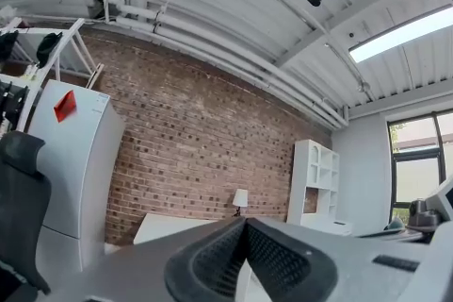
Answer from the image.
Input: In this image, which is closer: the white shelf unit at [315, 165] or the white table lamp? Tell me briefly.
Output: The white table lamp sits closer.
